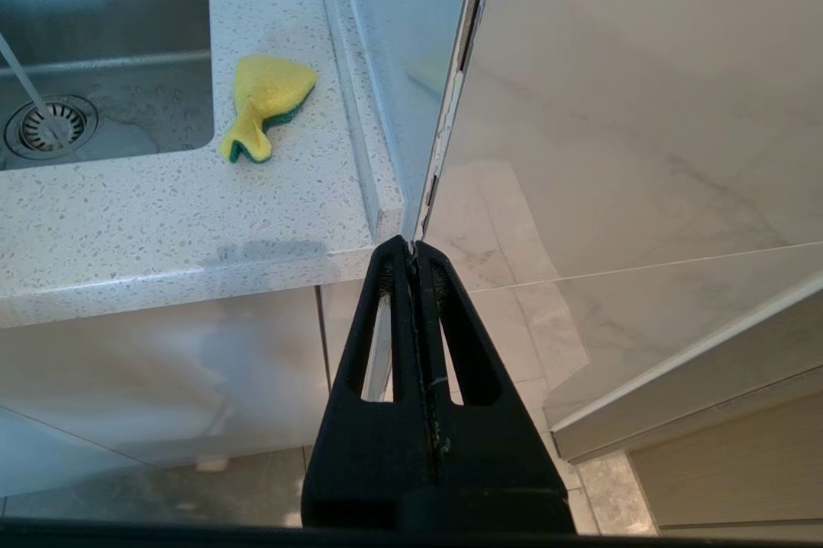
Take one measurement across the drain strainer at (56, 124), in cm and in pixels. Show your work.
Actual span: about 11.6 cm
Edge pixels: (6, 144), (94, 110)
Span in the image = sqrt((94 - 6)^2 + (144 - 110)^2) = 94 px
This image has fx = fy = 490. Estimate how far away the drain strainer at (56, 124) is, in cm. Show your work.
Depth = focal length * actual span / span in the image = 490 * 11.6 / 94 = 60.5 cm
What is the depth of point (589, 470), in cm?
102.8
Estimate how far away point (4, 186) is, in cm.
32.9
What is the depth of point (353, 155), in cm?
35.2
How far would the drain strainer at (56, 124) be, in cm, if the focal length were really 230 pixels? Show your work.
Depth = focal length * actual span / span in the image = 230 * 11.6 / 94 = 28.4 cm
